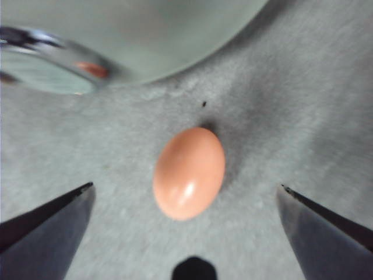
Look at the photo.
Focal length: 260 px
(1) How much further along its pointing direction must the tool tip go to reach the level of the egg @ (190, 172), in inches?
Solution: 0.6 inches
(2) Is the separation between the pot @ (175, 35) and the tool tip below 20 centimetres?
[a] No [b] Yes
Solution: [b] Yes
